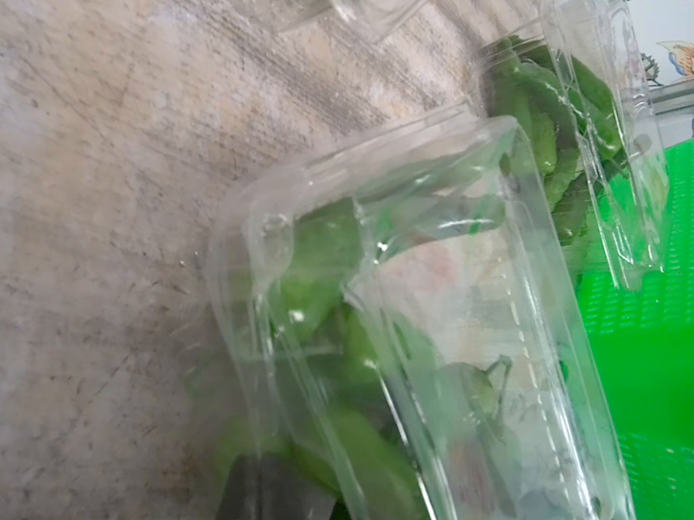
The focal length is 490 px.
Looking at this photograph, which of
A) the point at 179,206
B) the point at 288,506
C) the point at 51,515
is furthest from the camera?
the point at 179,206

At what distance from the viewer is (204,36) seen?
0.155 m

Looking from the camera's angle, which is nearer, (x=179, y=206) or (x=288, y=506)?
(x=288, y=506)

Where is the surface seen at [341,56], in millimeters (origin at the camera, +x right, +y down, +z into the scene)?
(-4, -86, 217)

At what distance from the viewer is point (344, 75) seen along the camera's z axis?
0.712ft

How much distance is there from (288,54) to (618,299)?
1.006 ft

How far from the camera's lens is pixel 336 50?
0.214m

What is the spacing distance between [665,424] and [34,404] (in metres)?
0.349

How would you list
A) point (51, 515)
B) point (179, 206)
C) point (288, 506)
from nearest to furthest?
point (288, 506) < point (51, 515) < point (179, 206)

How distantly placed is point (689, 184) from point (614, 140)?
0.501ft

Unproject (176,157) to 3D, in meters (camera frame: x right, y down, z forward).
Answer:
(-0.053, -0.030, 0.144)

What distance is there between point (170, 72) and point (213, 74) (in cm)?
1.7

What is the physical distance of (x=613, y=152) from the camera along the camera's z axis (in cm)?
33.6

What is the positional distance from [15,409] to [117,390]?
0.025 metres

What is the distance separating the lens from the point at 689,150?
0.488 metres

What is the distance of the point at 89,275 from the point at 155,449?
0.049 metres

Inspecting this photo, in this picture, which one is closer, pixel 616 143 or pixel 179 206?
pixel 179 206

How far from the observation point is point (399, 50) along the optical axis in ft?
0.851

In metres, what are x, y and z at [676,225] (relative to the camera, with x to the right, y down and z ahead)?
(0.237, -0.027, 0.412)

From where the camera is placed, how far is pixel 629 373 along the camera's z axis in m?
0.351

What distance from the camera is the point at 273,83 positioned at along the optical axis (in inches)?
7.11

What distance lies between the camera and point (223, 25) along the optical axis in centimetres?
16.2
